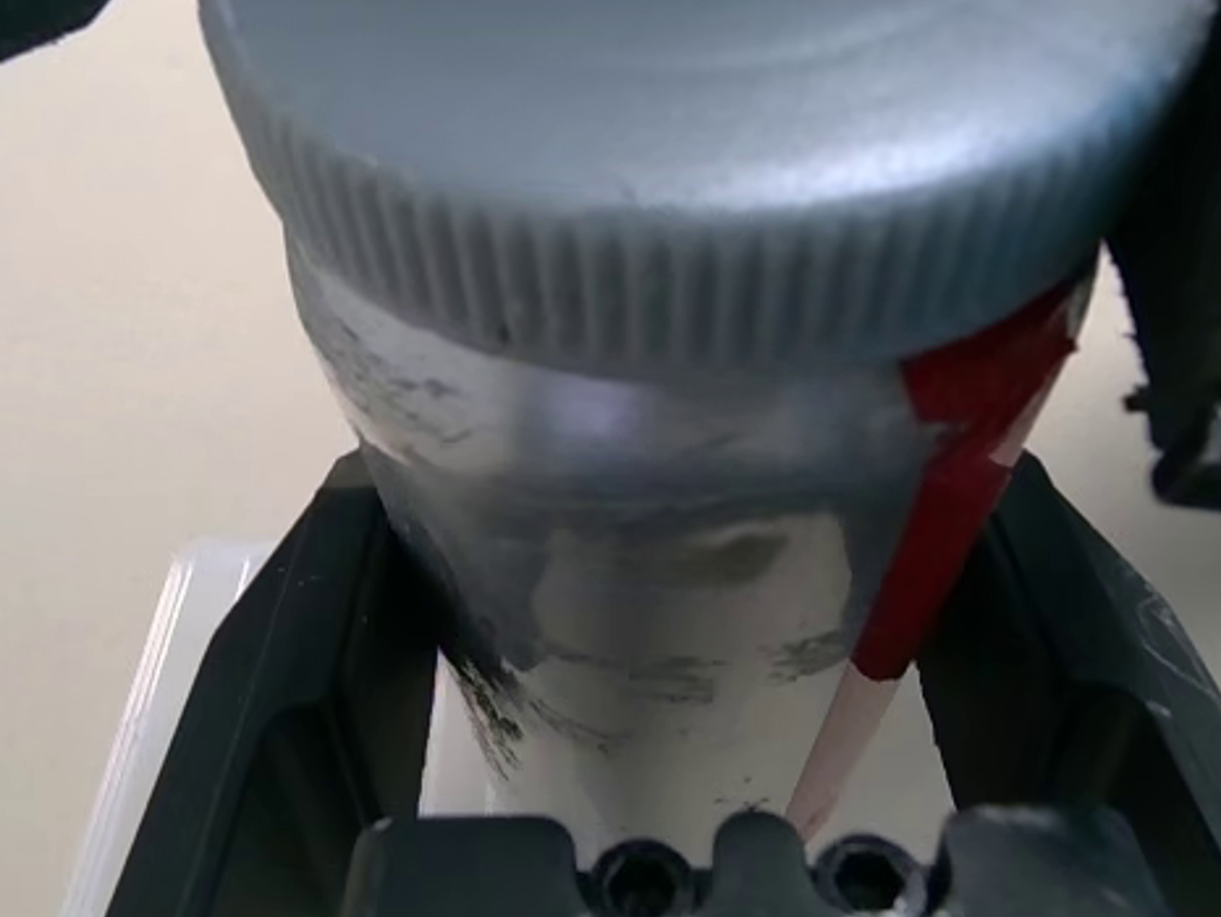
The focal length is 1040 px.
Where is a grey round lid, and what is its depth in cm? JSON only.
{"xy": [619, 69], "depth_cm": 5.0}
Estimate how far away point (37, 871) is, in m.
0.213
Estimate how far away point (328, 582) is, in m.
0.091
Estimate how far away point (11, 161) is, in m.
0.378
